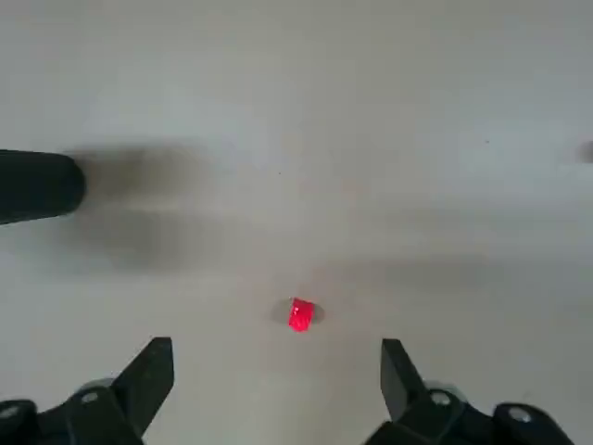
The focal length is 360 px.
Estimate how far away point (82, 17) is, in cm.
50.2
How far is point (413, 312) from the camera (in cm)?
54.9
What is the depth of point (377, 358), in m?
0.563
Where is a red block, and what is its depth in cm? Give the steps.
Location: (303, 310)
Edges: (297, 331), (304, 300)
Size in pixels = √((304 - 297)² + (331 - 300)²) = 32 px
Real size ≈ 4.7 cm
Depth = focal length × real size / size in pixels = 360 × 4.7 / 32 = 52.9 cm
